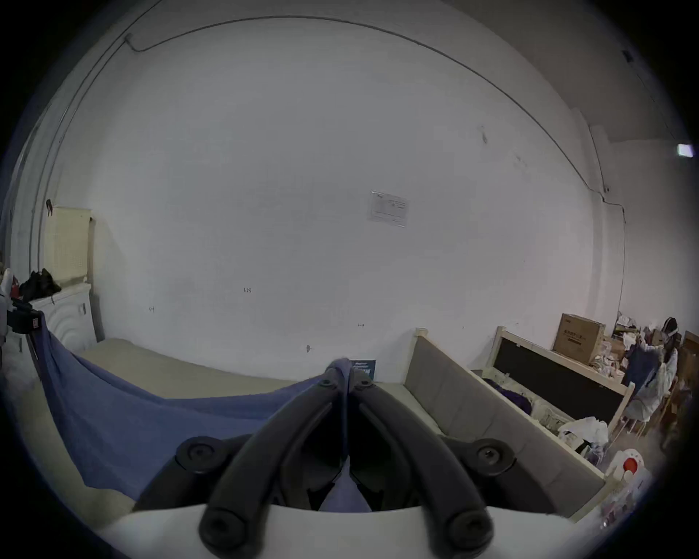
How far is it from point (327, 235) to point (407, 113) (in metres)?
0.945

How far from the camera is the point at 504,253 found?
1.279 meters

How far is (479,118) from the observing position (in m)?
1.094

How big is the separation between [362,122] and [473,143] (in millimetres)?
844

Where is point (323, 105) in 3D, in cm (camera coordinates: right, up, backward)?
(-14.4, 98.0, -88.3)

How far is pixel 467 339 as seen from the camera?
4.267 ft

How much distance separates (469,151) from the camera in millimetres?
1106

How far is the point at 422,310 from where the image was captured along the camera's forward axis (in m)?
1.173

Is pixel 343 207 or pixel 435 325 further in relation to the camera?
pixel 435 325

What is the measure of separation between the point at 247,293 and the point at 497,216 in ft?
5.584

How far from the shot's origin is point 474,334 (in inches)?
51.55

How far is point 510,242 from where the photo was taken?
1282 mm

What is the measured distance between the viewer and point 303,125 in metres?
0.883

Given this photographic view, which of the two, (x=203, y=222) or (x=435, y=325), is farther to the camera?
(x=435, y=325)

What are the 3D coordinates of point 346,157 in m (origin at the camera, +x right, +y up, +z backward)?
(-0.015, 0.639, -0.961)

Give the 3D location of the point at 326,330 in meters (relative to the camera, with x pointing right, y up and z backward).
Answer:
(-0.121, -0.269, -1.071)

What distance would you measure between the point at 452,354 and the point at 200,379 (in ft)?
5.146

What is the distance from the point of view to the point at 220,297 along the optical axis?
36.53 inches

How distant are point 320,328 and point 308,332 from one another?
68mm

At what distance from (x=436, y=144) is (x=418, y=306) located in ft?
3.382

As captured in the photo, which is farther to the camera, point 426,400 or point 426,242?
point 426,242
